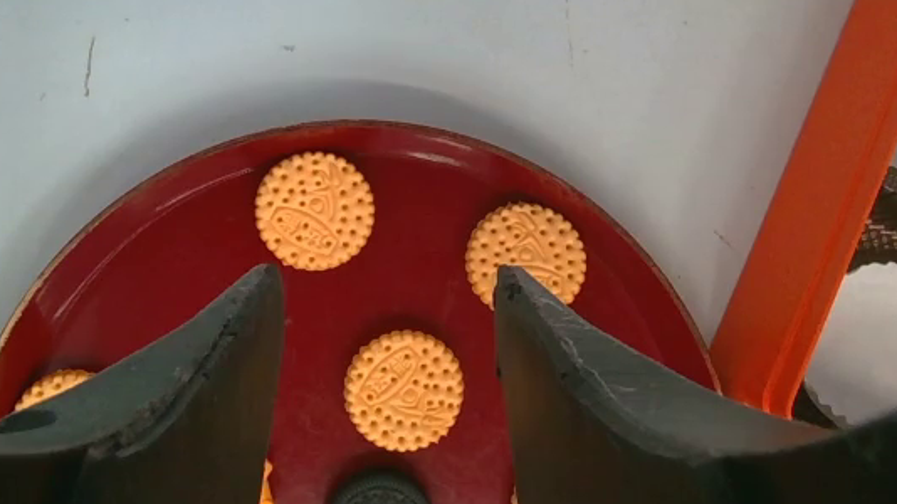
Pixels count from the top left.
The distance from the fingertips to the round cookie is 15.1 centimetres.
